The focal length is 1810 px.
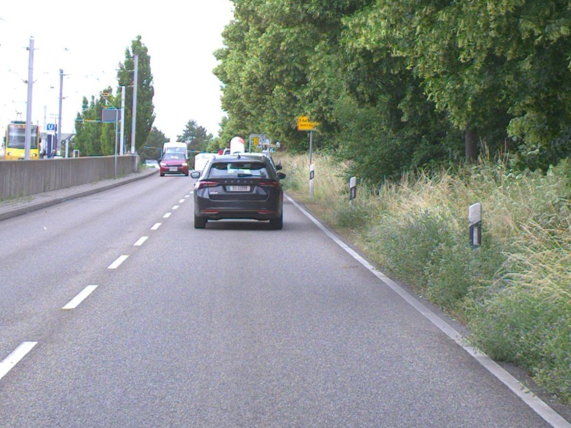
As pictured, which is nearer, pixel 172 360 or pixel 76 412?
pixel 76 412

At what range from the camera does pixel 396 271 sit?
22.0 meters

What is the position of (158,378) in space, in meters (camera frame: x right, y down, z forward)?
(-0.86, 1.10, 12.21)

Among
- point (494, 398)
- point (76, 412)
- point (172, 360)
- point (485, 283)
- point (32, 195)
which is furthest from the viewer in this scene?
point (32, 195)

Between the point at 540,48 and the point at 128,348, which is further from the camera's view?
the point at 540,48

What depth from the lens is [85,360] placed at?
13.3 m

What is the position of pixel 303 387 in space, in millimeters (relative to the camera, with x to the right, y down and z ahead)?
(121, 1126, 11827)

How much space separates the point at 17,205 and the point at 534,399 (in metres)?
32.0

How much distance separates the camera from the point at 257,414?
35.0 ft

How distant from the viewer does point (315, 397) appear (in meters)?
11.4

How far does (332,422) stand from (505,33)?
28.0 feet

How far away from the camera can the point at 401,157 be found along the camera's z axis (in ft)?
142

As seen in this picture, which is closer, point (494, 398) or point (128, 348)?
point (494, 398)

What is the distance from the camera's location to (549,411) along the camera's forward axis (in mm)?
10835

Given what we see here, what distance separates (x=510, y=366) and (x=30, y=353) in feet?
11.7

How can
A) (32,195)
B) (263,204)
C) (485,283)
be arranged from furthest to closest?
(32,195)
(263,204)
(485,283)

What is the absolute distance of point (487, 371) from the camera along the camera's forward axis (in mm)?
12761

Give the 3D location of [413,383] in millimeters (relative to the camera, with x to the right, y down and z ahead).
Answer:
(851, 1122, 12054)

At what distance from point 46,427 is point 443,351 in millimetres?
4695

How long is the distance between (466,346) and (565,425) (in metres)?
3.95

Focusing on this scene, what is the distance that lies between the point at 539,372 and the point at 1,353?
4028mm

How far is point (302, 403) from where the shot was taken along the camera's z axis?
11.1 meters

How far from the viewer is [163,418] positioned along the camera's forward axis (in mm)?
10350
